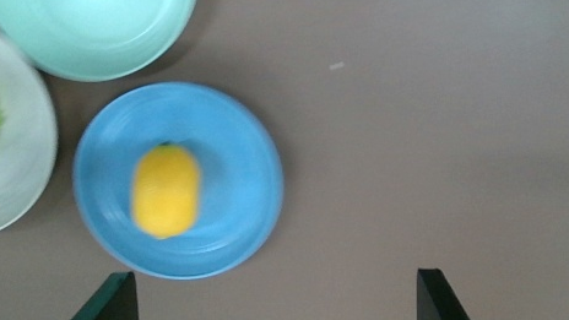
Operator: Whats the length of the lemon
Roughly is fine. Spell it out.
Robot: three inches
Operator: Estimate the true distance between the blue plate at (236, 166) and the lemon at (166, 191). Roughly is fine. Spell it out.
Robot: three inches
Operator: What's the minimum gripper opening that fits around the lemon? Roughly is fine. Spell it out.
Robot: two inches
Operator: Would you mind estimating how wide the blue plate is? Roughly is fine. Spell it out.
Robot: eight inches
